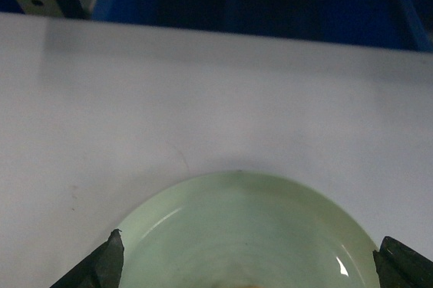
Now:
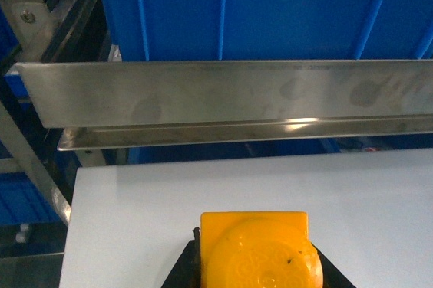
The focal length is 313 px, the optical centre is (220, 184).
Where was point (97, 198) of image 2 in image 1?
[2, 73]
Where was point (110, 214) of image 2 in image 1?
[20, 106]
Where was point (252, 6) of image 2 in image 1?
out of view
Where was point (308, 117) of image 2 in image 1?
out of view
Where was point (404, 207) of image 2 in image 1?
out of view
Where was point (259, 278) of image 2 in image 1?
moved
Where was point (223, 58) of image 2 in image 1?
out of view
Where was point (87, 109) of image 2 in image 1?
out of view
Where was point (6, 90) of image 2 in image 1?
out of view
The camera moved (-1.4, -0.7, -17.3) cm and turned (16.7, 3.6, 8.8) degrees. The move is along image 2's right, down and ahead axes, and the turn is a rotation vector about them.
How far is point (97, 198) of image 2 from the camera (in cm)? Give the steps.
In image 1: (2, 73)
Lens distortion: small
With the camera's turn undone = (2, 73) rotated by (-16.7, -3.6, -8.8) degrees = (-26, 201)
Shift in x = -26 − 97 = -123 px
Pixels from centre = -26 − 220 = -246 px
Depth = (focal length × move right − pixels from centre × move ahead) / shift = (313 × (-1.4) − (-246) × (-17.3)) / (-123) = (-438.2 − 4255.8) / (-123) = -4694 / (-123) = 38.2 cm
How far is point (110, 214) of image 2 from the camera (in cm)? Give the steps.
In image 1: (20, 106)
Lens distortion: small
With the camera's turn undone = (20, 106) rotated by (-16.7, -3.6, -8.8) degrees = (-8, 231)
Shift in x = -8 − 110 = -118 px
Pixels from centre = -8 − 220 = -228 px
Depth = (focal length × move right − pixels from centre × move ahead) / shift = (313 × (-1.4) − (-228) × (-17.3)) / (-118) = (-438.2 − 3944.4) / (-118) = -4382.6 / (-118) = 37.1 cm
